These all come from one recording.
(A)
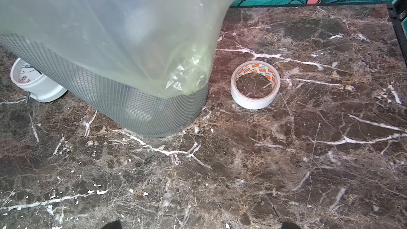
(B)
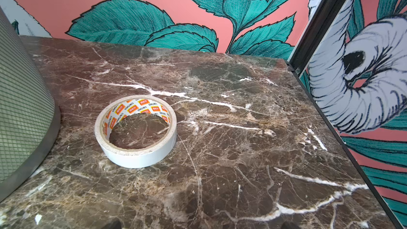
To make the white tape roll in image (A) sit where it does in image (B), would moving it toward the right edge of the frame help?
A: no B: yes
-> A: no
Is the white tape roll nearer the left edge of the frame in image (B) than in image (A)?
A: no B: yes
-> B: yes
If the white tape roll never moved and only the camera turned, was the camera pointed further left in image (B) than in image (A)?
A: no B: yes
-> A: no
